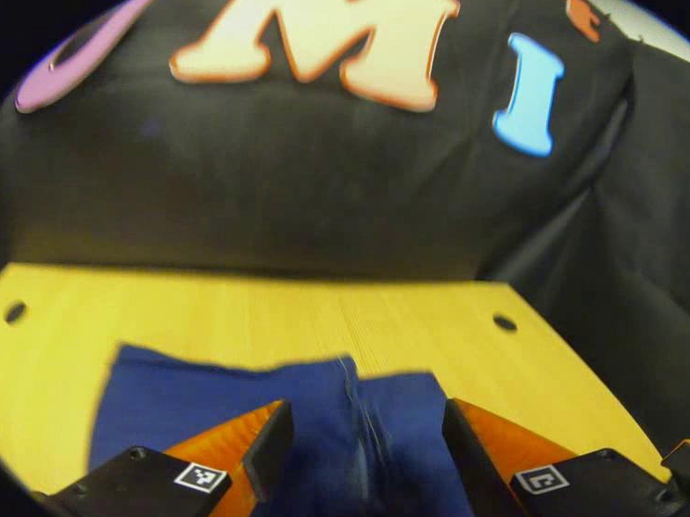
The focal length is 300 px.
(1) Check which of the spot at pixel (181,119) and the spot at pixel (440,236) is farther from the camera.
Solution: the spot at pixel (440,236)
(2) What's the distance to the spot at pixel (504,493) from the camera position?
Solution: approximately 4.9 centimetres
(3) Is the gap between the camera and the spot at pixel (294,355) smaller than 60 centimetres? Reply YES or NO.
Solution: YES
